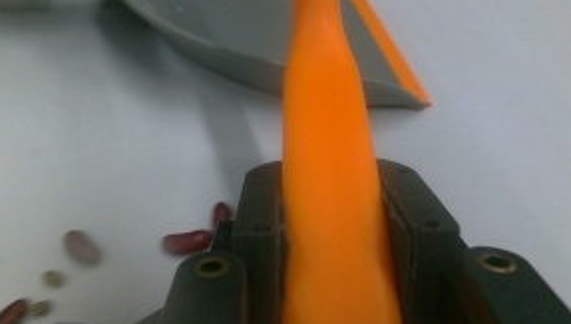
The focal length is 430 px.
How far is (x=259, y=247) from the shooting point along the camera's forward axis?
7.4cm

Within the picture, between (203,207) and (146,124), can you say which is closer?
(203,207)

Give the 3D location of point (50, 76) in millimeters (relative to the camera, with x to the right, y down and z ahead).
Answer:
(-105, -38, 194)

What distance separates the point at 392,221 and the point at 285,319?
1.06 inches

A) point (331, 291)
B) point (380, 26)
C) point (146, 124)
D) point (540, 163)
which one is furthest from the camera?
point (380, 26)

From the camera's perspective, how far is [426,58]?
0.248 m

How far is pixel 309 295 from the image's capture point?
7.6 cm

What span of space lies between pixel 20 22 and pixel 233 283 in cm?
21.0

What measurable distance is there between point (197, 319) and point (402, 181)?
0.177 feet

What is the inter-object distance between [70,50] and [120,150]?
6.7 centimetres

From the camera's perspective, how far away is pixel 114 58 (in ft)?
0.680

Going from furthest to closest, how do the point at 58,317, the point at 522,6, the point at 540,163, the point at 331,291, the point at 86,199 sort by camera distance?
the point at 522,6
the point at 540,163
the point at 86,199
the point at 58,317
the point at 331,291

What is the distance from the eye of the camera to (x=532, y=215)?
18.6 centimetres

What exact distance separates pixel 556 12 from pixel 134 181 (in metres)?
0.307

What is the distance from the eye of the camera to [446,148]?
204 mm

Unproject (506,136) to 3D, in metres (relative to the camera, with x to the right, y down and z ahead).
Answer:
(0.111, -0.013, 0.216)

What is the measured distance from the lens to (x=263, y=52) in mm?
221

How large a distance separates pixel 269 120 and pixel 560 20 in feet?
0.775

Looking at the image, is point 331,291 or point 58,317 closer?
point 331,291

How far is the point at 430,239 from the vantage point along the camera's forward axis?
7.3 centimetres

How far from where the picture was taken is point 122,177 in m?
0.166

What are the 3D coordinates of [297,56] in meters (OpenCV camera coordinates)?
(0.003, -0.026, 0.106)

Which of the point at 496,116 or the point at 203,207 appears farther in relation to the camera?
the point at 496,116
